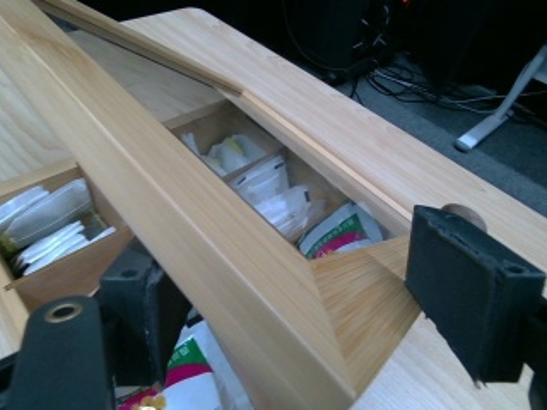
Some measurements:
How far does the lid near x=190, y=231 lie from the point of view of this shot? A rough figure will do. ~0.07m.
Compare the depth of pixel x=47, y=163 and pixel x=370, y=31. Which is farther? Pixel x=370, y=31.
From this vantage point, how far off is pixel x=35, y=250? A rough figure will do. ~0.23m.
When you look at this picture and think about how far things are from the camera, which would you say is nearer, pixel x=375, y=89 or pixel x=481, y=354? Pixel x=481, y=354.
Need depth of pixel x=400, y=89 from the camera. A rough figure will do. ~1.89m.
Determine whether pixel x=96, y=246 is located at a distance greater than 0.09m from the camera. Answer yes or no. Yes.
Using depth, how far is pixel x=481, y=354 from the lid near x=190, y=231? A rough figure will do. ~0.06m.
